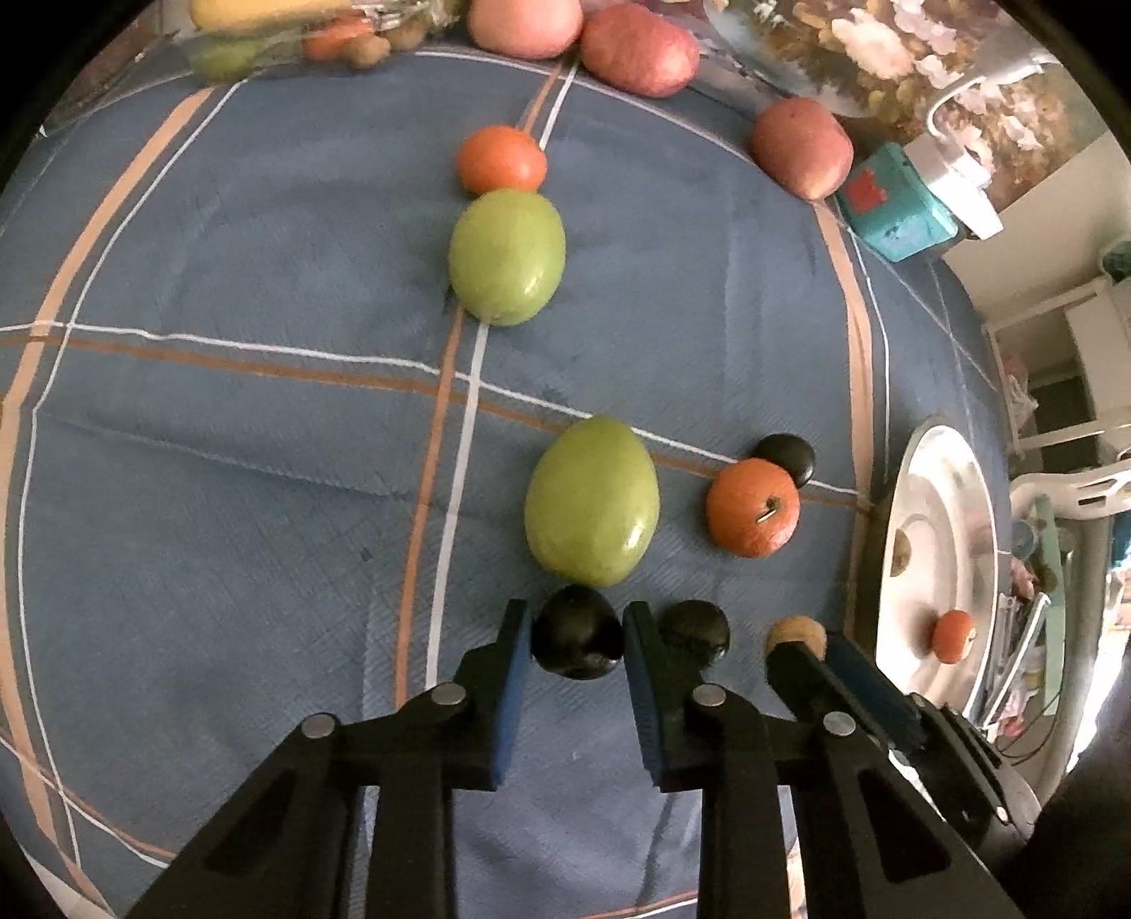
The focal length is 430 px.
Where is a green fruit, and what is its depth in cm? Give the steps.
Pixel: (594, 489)
Opposite edges: (566, 579), (621, 423)
Size in pixels = sqrt((621 - 566)^2 + (579 - 423)^2) = 165 px
True size ≈ 4.9 cm
Distance = focal length * true size / size in pixels = 430 * 4.9 / 165 = 12.8 cm
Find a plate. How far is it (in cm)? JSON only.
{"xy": [936, 502], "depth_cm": 23.9}
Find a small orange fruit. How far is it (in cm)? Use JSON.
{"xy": [500, 154], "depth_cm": 12.5}
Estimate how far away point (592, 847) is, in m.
0.131
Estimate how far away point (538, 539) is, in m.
0.121
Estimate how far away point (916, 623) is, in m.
0.219
